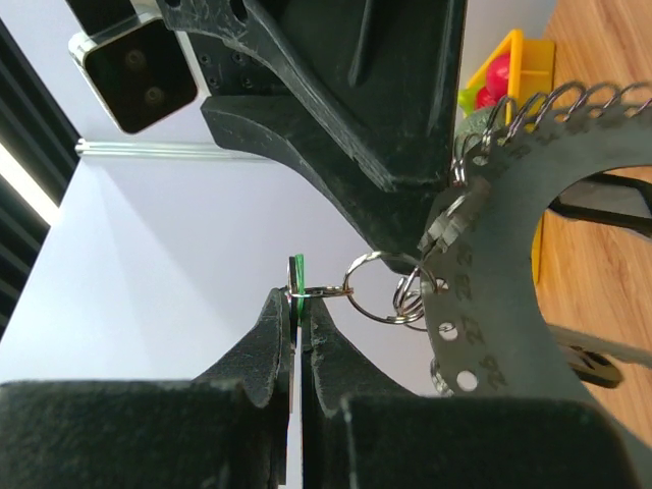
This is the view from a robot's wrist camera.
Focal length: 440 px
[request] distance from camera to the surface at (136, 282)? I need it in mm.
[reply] 870
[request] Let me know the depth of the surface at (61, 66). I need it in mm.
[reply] 842
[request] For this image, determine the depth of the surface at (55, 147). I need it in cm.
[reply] 265.6
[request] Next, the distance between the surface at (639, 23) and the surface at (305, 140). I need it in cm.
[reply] 47.7
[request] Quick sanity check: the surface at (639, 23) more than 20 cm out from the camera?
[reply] yep
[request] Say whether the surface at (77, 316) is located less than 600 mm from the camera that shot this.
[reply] nope
